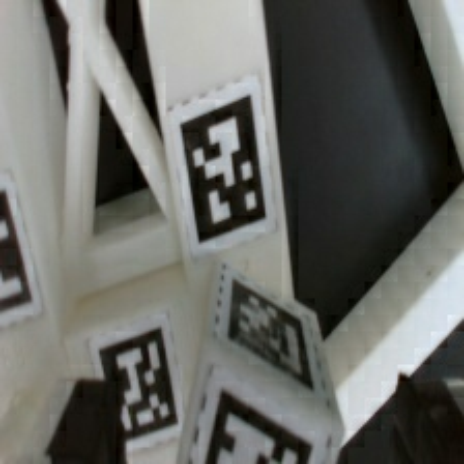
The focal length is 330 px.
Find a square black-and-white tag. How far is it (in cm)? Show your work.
Position in the image: (222, 170)
Edges: (176, 172), (269, 160)
Apparent span = √((269 − 176)² + (172 − 160)²) = 94 px
Real span ≈ 2.5 cm
Depth = focal length × real span ÷ apparent span = 330 × 2.5 ÷ 94 = 8.8 cm
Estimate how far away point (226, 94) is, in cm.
8.6
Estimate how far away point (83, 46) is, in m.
0.093
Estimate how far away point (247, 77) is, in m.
0.085
